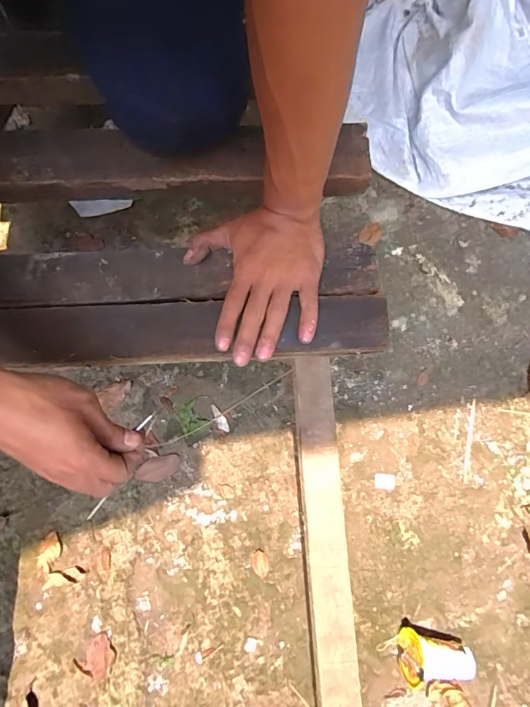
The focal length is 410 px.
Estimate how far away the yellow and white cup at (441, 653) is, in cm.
60.9
